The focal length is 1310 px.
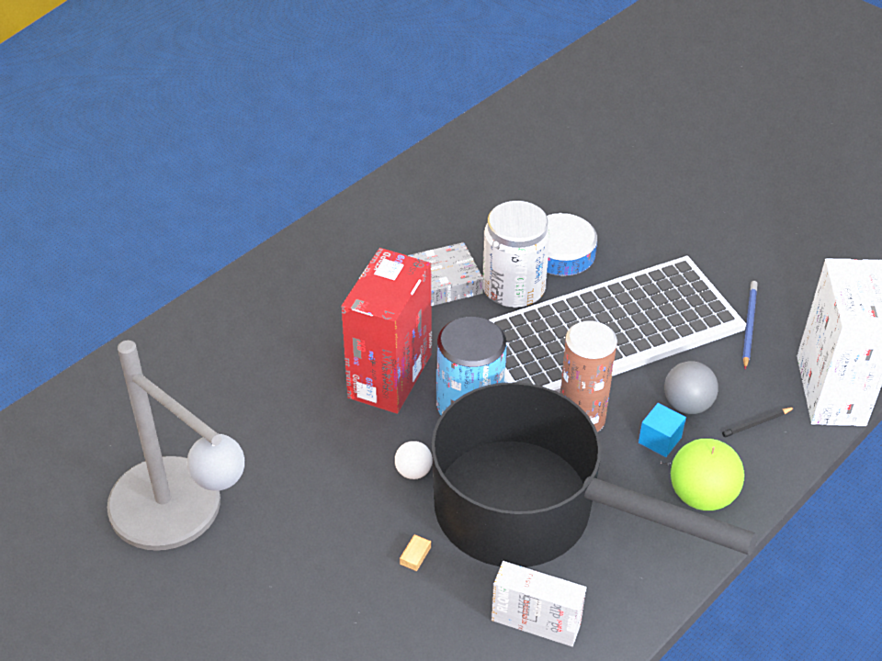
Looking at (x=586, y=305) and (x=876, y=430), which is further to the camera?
(x=876, y=430)

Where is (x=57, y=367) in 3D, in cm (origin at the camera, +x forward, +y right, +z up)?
(276.7, -80.7, -7.8)

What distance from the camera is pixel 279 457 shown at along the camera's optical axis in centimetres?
142.6

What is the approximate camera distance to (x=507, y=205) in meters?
1.549

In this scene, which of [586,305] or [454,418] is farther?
[586,305]

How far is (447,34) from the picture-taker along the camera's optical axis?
364.7 centimetres

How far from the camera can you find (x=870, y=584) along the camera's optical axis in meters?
2.405

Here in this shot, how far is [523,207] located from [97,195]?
6.120 ft

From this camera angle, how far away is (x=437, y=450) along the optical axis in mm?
1354

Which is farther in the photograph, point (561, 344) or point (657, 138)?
point (657, 138)

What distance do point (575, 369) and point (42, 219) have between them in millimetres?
2053

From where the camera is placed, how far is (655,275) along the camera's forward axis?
1604 millimetres

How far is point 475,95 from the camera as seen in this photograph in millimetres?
3447

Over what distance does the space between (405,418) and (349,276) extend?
240 millimetres

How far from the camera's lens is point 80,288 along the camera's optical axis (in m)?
2.934

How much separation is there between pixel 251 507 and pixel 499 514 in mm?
281

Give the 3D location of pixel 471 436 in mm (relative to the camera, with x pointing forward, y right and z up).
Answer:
(1414, 33, -114)
